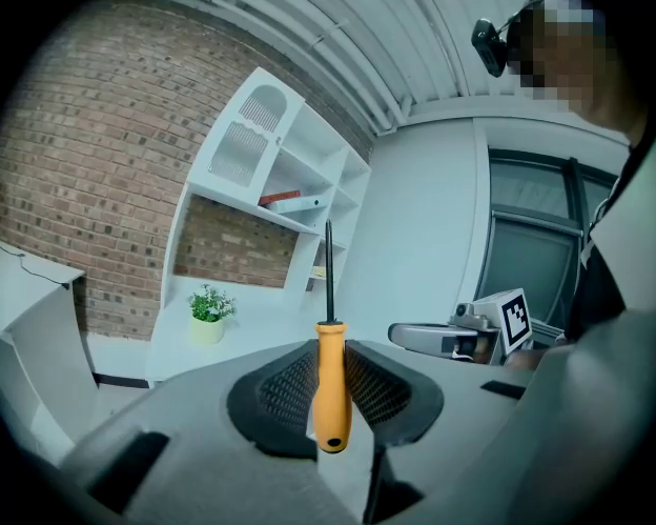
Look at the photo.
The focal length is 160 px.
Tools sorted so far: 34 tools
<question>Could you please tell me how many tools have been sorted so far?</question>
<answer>So far, 34 tools have been sorted.</answer>
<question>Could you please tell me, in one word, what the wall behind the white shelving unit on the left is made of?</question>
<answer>Brick</answer>
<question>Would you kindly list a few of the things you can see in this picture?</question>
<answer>Screwdriver, potted plant, shelves, window, person</answer>
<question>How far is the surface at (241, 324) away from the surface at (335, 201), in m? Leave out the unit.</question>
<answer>0.992</answer>
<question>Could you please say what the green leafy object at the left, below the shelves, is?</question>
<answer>A potted plant</answer>
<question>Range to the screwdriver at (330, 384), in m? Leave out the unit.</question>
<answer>0.101</answer>
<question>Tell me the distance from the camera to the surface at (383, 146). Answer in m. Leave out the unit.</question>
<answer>1.428</answer>
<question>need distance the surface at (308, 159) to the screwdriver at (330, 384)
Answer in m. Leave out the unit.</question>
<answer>1.209</answer>
